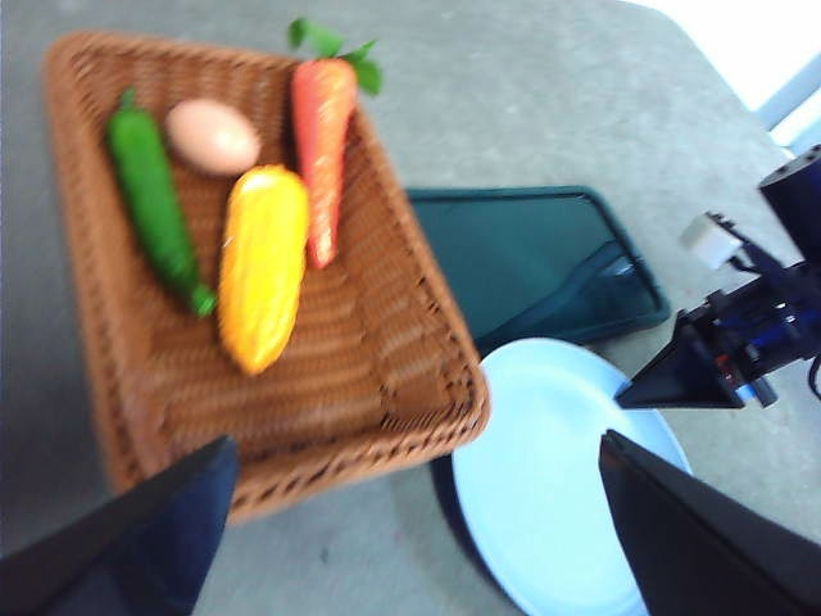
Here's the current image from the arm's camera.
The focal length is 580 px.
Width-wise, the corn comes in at 4.7cm.
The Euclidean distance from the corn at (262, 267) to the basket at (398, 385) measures 11.1cm.
